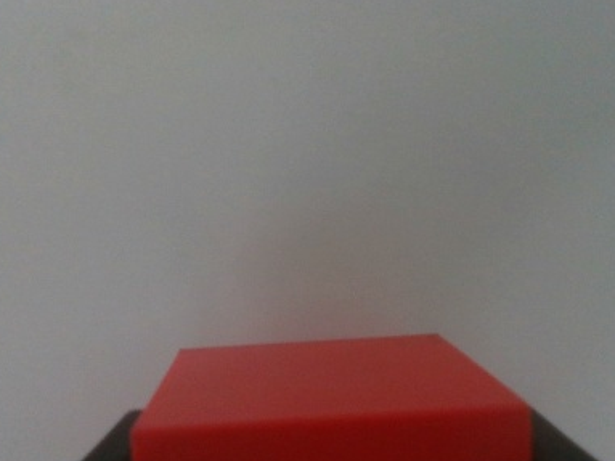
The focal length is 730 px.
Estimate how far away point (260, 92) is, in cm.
16.2
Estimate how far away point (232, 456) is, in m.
0.10
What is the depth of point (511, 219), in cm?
16.9
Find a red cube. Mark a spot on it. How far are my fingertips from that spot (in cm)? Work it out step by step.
Where the fingertips would meet: at (340, 458), depth ≈ 11.9 cm
Red cube: at (333, 453), depth ≈ 9.8 cm
Forward = object depth − fingertip depth = 9.8 − 11.9 = -2.1 cm
Right of the fingertips ≈ -0.2 cm
Down from the fingertips ≈ -0.6 cm
Total distance = √(forward² + right² + down²) = √((-2.1)² + (-0.2)² + (-0.6)²) = 2.2 cm
